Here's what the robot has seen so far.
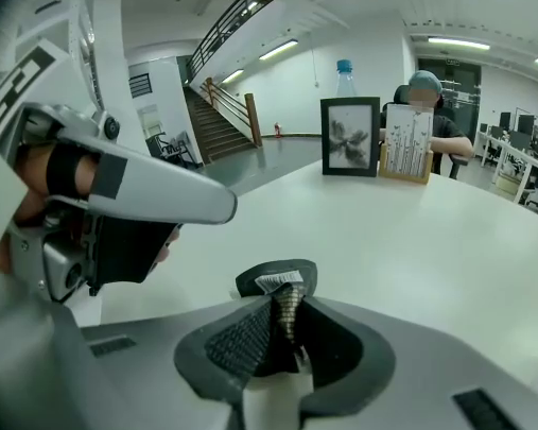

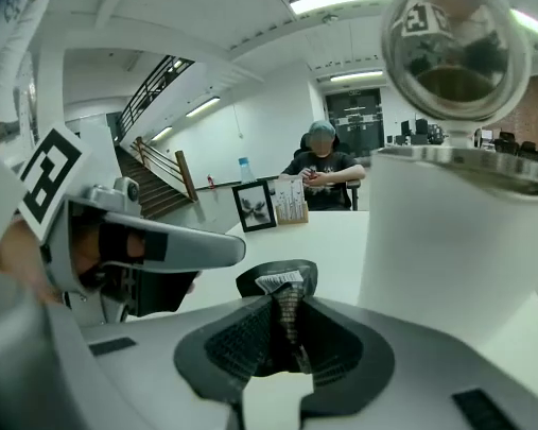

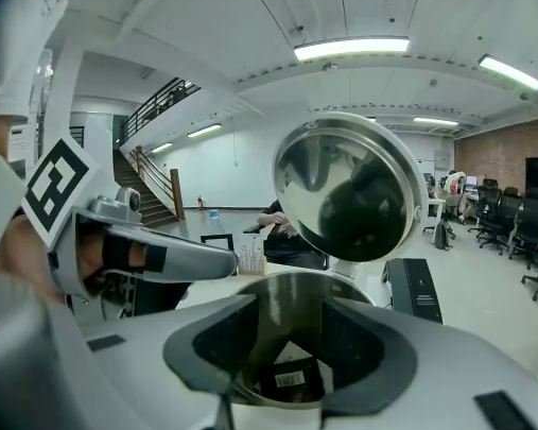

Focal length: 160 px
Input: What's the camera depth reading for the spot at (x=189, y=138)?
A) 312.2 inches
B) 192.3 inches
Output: B) 192.3 inches
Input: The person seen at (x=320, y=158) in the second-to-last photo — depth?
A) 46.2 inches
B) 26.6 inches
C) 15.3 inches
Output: A) 46.2 inches
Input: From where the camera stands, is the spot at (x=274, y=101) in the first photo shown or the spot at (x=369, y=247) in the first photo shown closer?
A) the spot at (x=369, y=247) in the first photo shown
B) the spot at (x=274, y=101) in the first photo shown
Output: A) the spot at (x=369, y=247) in the first photo shown
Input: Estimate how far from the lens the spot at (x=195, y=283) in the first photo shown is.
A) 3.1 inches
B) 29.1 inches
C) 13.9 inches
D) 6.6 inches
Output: D) 6.6 inches
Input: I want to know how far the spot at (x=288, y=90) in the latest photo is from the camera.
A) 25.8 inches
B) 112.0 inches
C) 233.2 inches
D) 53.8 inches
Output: B) 112.0 inches
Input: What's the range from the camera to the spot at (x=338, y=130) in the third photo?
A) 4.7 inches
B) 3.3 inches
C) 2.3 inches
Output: B) 3.3 inches
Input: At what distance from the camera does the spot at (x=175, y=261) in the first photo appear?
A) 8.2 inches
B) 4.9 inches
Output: A) 8.2 inches
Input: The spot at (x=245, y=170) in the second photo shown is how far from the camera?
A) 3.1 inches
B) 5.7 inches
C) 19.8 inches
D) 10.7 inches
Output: C) 19.8 inches
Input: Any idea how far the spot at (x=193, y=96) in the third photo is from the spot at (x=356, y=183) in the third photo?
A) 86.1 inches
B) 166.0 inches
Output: B) 166.0 inches
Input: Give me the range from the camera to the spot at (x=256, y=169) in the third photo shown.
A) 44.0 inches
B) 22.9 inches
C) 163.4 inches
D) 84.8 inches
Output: C) 163.4 inches
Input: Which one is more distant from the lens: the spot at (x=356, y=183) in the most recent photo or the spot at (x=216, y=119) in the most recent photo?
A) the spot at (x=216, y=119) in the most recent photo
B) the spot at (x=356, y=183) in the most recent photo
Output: A) the spot at (x=216, y=119) in the most recent photo
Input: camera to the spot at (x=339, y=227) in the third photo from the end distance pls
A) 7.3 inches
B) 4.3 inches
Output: A) 7.3 inches
